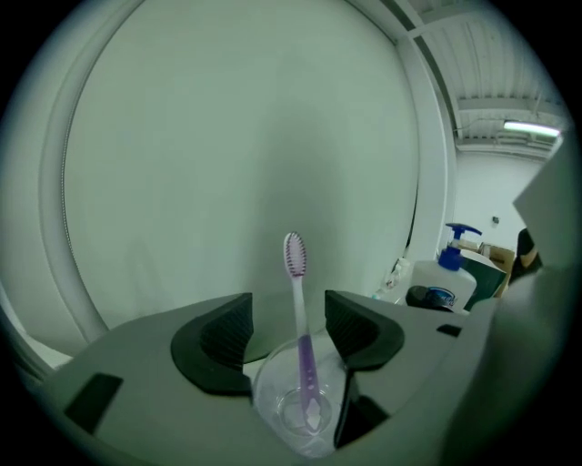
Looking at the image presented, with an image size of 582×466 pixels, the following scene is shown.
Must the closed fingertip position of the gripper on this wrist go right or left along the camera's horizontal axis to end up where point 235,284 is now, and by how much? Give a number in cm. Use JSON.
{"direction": "left", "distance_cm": 12.3}

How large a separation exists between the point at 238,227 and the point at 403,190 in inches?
31.58

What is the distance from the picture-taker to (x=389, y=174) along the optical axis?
0.483 meters

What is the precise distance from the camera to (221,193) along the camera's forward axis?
8.82 inches

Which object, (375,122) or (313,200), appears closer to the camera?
(313,200)

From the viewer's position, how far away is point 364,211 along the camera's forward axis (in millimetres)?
433

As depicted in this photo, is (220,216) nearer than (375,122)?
Yes

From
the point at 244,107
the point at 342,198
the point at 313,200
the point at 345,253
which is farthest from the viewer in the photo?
the point at 345,253

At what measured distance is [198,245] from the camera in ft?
0.728

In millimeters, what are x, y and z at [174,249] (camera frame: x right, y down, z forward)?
(-207, 35, 201)

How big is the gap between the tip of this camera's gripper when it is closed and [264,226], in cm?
18.7

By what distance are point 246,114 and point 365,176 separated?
1.257 feet

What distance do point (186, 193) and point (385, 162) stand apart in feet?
2.122

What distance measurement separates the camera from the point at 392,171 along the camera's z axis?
1.620 feet

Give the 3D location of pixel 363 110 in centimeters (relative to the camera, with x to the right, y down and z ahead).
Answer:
(25.0, -41.0, 34.4)

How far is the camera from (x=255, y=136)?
22.8cm

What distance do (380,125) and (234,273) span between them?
704mm

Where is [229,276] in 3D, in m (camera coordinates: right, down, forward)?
(-0.124, 0.094, 0.261)

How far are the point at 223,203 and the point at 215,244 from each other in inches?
3.04

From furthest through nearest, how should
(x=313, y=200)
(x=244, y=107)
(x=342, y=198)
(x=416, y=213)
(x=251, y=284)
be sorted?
1. (x=416, y=213)
2. (x=342, y=198)
3. (x=313, y=200)
4. (x=251, y=284)
5. (x=244, y=107)

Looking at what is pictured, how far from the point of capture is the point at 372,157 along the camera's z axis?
403mm

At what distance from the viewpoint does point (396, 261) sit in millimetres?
762

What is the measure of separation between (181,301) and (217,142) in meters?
0.316

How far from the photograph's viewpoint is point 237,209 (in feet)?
0.800

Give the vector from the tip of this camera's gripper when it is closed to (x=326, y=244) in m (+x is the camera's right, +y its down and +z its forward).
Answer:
(0.096, -0.014, 0.268)

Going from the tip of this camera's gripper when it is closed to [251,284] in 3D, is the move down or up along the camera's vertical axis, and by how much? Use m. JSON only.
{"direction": "down", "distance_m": 0.067}

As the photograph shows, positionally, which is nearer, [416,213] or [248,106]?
[248,106]
